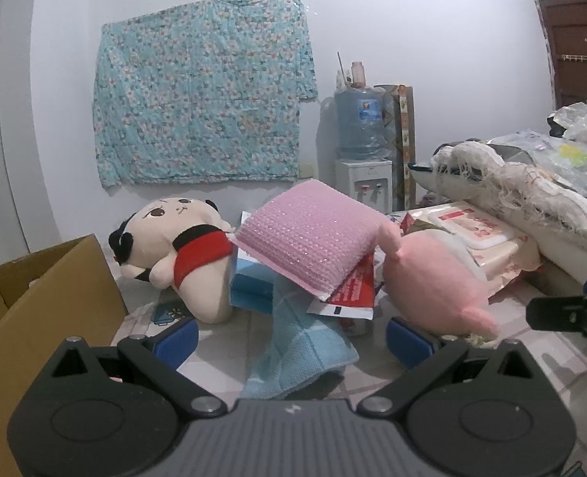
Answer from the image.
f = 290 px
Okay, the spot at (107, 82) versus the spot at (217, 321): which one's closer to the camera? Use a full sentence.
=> Between the spot at (217, 321) and the spot at (107, 82), the nearer to the camera turns out to be the spot at (217, 321).
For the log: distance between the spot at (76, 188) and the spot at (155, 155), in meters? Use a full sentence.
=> The real-world distance between the spot at (76, 188) and the spot at (155, 155) is approximately 0.53 m.
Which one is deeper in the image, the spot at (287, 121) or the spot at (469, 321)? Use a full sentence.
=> Comparing the spot at (469, 321) with the spot at (287, 121), the object at greater depth is the spot at (287, 121).
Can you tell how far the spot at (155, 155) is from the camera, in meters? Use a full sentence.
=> Along the camera's viewing axis, the spot at (155, 155) is 1.58 m out.
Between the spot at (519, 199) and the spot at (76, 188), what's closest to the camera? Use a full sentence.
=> In this photo, of the spot at (519, 199) and the spot at (76, 188), the one closer to the camera is the spot at (519, 199).
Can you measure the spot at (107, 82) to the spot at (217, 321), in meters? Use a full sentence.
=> The straight-line distance between the spot at (107, 82) and the spot at (217, 321) is 1.85 m.
